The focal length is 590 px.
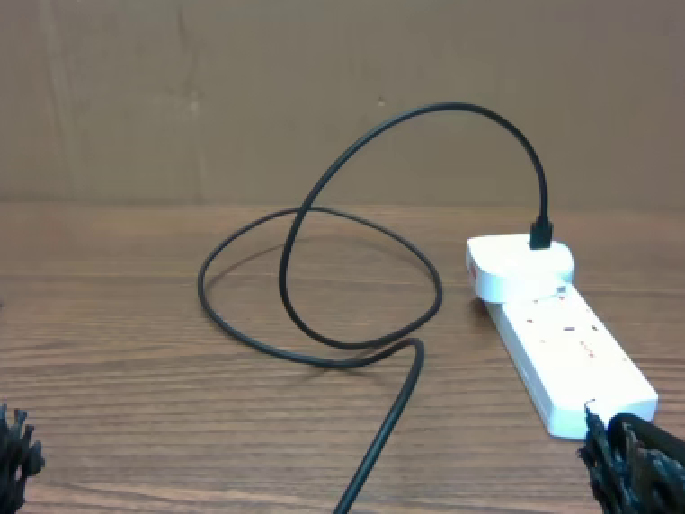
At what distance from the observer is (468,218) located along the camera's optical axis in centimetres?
59.4

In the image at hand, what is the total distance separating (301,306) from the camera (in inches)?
18.03

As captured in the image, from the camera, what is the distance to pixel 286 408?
361 mm

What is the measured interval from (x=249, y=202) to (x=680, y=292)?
41.4cm

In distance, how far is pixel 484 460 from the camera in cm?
32.6

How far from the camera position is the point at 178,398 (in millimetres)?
369

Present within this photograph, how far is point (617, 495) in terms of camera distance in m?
0.095

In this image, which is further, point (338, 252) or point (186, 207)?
point (186, 207)

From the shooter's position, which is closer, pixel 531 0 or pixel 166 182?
pixel 531 0

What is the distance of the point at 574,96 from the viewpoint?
563mm

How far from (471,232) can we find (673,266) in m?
0.171

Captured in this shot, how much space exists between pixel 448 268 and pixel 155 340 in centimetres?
24.7

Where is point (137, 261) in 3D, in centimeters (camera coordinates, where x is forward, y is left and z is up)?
(52.2, 18.6, -0.4)

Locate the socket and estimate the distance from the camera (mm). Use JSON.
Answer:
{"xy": [560, 329], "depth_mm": 385}

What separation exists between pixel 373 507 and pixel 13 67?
1.809 feet

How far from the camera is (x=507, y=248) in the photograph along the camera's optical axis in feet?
1.374

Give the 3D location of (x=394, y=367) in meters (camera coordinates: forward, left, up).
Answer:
(0.395, -0.034, -0.073)

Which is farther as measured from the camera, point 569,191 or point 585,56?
point 569,191
